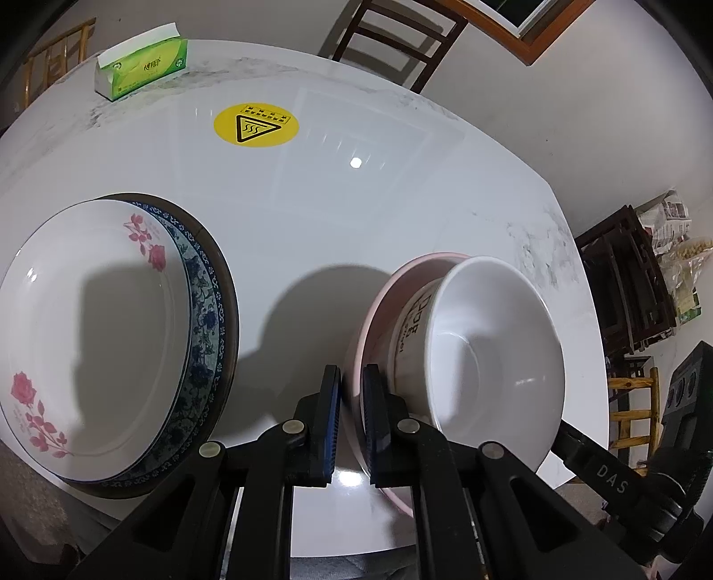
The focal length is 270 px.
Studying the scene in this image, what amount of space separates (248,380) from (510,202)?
46.9 centimetres

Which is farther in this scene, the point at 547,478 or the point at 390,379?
the point at 547,478

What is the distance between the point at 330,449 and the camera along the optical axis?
0.234ft

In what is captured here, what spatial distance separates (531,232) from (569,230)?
0.28 metres

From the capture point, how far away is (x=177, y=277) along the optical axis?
127 millimetres

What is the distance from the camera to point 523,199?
1.428 ft

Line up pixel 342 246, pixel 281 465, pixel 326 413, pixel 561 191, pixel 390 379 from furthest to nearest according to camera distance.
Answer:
pixel 561 191
pixel 342 246
pixel 390 379
pixel 326 413
pixel 281 465

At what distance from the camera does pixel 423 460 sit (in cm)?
6.1

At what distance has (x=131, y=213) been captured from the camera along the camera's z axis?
0.410 feet

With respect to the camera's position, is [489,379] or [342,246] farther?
[342,246]

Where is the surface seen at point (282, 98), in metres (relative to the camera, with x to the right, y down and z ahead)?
(-0.095, -0.268, 0.277)

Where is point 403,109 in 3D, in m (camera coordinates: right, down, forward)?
(0.082, -0.331, 0.381)

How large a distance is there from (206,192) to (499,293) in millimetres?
231

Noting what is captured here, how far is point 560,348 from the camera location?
0.13m

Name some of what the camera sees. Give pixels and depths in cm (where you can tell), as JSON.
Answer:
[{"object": "white marble table", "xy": [311, 214], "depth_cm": 22.3}, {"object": "green tissue box", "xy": [142, 67]}, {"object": "white bowl", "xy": [485, 370], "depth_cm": 16.4}, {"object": "blue-patterned plate", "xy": [205, 321], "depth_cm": 14.2}, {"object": "white rose-patterned plate", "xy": [89, 330]}, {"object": "round yellow warning sticker", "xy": [256, 125], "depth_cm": 24.2}]

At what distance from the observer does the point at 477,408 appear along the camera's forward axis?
158 millimetres

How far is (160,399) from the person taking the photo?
10.3 centimetres

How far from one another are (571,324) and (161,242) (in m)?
0.53
